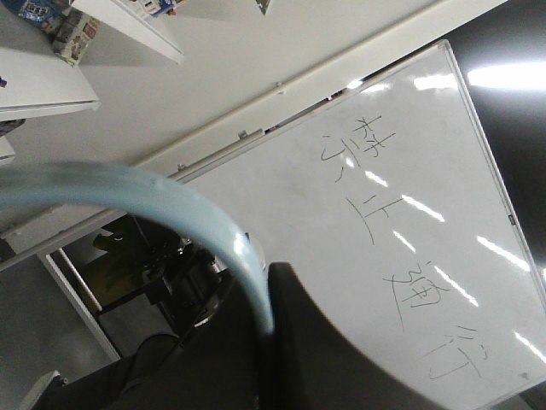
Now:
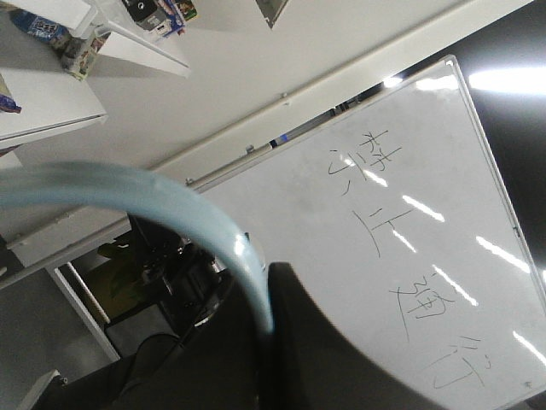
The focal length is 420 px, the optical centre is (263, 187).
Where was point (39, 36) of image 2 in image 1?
[30, 19]
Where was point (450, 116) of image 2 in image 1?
[444, 101]
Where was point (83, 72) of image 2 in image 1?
[75, 57]
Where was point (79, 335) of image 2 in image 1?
[74, 328]
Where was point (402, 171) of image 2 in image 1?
[395, 157]
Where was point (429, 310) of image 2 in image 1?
[424, 299]
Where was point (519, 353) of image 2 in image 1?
[516, 343]
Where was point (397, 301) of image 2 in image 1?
[391, 290]
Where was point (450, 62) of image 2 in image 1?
[443, 47]
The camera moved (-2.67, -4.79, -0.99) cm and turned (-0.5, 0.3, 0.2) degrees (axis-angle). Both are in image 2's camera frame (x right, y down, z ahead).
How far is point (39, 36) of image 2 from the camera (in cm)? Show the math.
Match in image 1: (30, 19)
Lens distortion: small
Corrected for the turn = (30, 19) rotated by (0.5, -0.3, -0.2) degrees = (26, 15)
Shift in y = 15 - 36 = -21 px
Pixels from centre = 15 - 187 = -172 px
Depth = (focal length * move down - pixels from centre * move ahead) / shift = (420 * (-4.79) - (-172) * (-0.99)) / (-21) = (-2011.8 - 170.28) / (-21) = -2182.08 / (-21) = 103.9 cm
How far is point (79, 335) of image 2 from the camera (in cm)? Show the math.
Match in image 1: (74, 328)
Lens distortion: small
Corrected for the turn = (74, 328) rotated by (0.5, -0.3, -0.2) degrees = (72, 325)
Shift in y = 325 - 335 = -10 px
Pixels from centre = 325 - 187 = 138 px
Depth = (focal length * move down - pixels from centre * move ahead) / shift = (420 * (-4.79) - 138 * (-0.99)) / (-10) = (-2011.8 - (-136.62)) / (-10) = -1875.18 / (-10) = 187.5 cm
